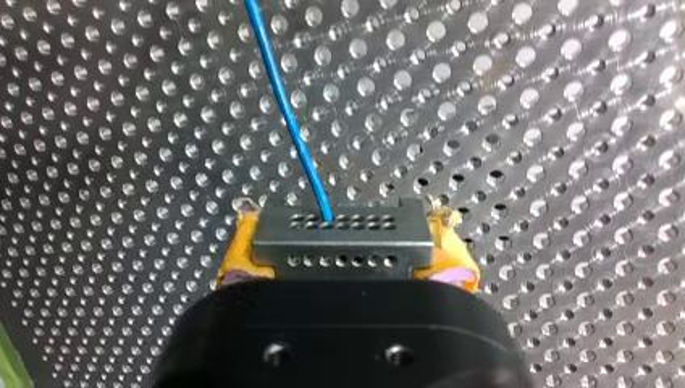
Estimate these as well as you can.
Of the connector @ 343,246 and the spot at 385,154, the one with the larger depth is the spot at 385,154.
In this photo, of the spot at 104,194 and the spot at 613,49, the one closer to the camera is the spot at 613,49.
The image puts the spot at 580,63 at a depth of 226 mm.
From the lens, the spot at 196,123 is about 302 mm away.
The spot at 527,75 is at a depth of 235 mm.
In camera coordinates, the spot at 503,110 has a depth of 246 mm.
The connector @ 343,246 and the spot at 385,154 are 170 mm apart.
